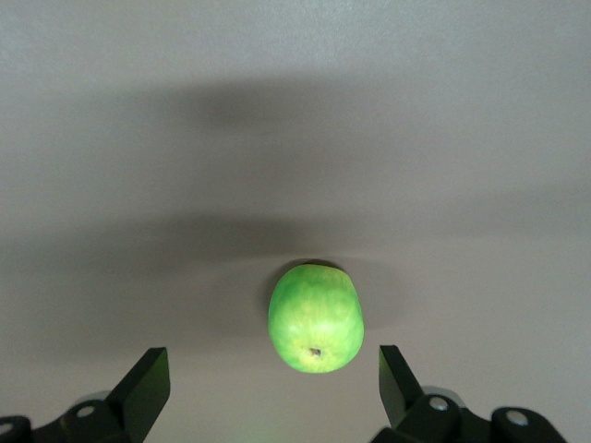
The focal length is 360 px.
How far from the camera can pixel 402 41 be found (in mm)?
234

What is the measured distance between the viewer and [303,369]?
277 mm

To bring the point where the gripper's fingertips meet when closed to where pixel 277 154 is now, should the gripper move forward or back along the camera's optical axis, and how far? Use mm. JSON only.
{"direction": "forward", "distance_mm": 104}

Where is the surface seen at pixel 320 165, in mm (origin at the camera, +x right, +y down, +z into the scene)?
(18, -43, 271)

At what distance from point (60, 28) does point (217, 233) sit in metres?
0.176

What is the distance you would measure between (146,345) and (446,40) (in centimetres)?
36.8

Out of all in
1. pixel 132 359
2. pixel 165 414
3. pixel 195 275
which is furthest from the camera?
pixel 165 414

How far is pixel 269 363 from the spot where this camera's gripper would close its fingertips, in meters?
0.215

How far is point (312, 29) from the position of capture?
0.232m

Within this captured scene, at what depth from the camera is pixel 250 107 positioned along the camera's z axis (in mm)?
254

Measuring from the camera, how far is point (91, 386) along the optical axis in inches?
14.94

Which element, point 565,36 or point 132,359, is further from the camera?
point 132,359

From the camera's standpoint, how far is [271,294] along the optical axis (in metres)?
0.300

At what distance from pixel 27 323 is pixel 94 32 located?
27.9cm

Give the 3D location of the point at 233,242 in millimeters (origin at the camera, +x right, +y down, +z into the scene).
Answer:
(-54, 16, 301)

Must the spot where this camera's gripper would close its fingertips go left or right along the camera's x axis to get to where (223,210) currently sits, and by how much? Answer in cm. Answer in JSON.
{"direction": "left", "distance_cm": 4.9}

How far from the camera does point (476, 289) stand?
31.9 centimetres

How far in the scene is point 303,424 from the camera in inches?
15.86

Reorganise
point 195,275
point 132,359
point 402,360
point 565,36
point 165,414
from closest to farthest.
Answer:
1. point 402,360
2. point 565,36
3. point 195,275
4. point 132,359
5. point 165,414

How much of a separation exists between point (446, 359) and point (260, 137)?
283 millimetres

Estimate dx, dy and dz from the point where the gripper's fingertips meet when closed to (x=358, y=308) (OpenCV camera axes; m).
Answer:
(0.059, 0.007, 0.116)

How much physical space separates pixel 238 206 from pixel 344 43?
0.141 m

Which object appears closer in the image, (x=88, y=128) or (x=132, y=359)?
(x=88, y=128)

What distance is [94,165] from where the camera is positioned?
0.898ft

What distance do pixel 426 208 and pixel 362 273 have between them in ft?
0.256

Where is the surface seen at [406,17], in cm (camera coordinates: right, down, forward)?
(7.0, -13.2, 22.8)

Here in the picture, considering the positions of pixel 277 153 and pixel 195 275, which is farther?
pixel 195 275
